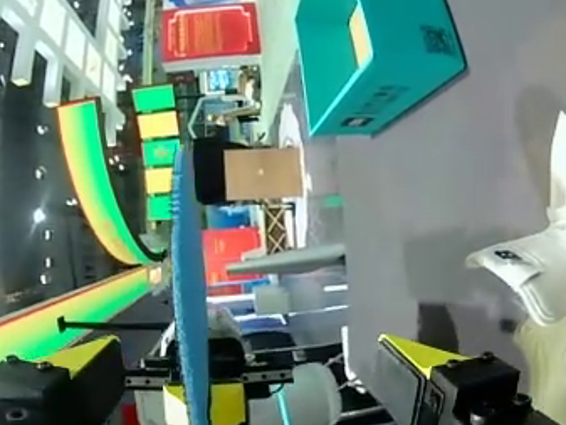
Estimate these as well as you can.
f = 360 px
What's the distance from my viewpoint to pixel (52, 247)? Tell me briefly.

Maybe 6.25 m.

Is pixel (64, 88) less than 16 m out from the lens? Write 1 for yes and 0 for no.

1

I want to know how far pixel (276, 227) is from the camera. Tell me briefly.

I'd say 5.58 m.

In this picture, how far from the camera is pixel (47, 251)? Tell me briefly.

6.07 m.

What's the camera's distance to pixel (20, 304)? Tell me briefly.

Around 5.11 m.

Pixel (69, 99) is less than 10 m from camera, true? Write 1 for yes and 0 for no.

1

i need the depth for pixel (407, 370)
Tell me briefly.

It's 0.09 m away.

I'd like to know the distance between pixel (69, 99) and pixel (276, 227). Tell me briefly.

5.52 m

